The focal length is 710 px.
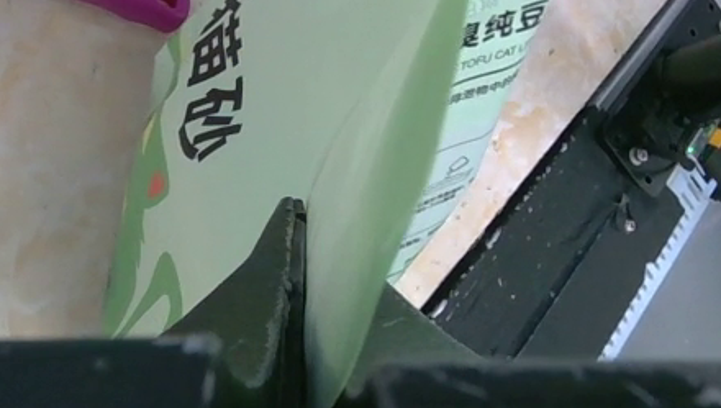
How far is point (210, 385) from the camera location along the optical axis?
0.034 m

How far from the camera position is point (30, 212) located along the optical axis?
1.106 feet

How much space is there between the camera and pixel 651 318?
0.537 metres

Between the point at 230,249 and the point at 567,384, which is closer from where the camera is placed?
the point at 567,384

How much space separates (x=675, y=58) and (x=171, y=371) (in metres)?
0.586

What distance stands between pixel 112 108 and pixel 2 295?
10.6 cm

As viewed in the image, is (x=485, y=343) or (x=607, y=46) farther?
(x=607, y=46)

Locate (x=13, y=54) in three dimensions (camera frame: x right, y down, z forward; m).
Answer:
(-0.174, -0.074, 0.337)

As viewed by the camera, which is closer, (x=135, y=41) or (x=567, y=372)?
(x=567, y=372)

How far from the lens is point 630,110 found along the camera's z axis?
0.543 m

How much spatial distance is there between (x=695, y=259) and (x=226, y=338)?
0.559 meters

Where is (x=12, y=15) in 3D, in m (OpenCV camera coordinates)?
(-0.176, -0.095, 0.338)

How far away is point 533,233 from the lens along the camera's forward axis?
0.492m

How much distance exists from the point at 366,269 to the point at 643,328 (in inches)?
19.27

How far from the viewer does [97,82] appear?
35.7 centimetres

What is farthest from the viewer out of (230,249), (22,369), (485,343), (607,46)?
(607,46)

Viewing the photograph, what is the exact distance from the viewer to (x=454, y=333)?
0.454 m

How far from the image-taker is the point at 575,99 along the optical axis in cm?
53.1

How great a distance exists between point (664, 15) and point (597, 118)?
13.4 cm

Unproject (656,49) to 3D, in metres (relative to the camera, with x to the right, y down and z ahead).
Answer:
(0.235, -0.124, 0.571)

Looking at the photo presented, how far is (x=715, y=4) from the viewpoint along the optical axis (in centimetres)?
61.6

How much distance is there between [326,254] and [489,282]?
379 millimetres

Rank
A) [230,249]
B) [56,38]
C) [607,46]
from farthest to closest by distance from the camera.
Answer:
[607,46] → [56,38] → [230,249]
